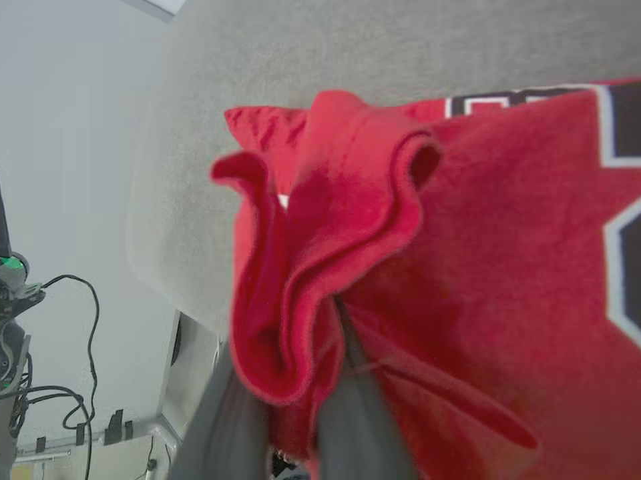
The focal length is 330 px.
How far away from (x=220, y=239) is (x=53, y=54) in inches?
26.87

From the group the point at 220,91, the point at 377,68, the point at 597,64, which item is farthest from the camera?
the point at 220,91

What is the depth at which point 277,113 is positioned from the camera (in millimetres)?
218

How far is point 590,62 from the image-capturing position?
122mm

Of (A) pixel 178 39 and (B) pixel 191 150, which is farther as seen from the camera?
(A) pixel 178 39

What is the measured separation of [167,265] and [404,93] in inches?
12.10

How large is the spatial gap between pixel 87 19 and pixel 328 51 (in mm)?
737

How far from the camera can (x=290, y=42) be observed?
9.50 inches

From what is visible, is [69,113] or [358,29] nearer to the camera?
[358,29]

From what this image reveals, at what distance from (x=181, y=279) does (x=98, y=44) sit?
65.8 centimetres

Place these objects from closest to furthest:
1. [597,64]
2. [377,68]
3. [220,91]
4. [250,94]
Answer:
[597,64] → [377,68] → [250,94] → [220,91]

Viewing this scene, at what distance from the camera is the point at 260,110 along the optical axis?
229 mm

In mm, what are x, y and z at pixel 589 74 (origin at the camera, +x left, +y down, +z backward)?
(-97, -60, -122)

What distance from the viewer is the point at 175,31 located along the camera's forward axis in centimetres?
43.8

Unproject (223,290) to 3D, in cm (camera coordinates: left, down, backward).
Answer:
(8.6, 4.4, -28.1)

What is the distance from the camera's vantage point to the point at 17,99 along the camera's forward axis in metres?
0.580

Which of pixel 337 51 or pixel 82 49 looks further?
pixel 82 49

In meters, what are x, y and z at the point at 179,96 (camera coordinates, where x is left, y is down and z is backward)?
(0.177, -0.181, -0.389)

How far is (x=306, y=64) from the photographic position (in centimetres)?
22.5

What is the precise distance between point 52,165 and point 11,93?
15.5 centimetres

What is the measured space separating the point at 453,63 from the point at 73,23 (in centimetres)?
82.9

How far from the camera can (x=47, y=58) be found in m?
0.599

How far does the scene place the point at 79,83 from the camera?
639 mm
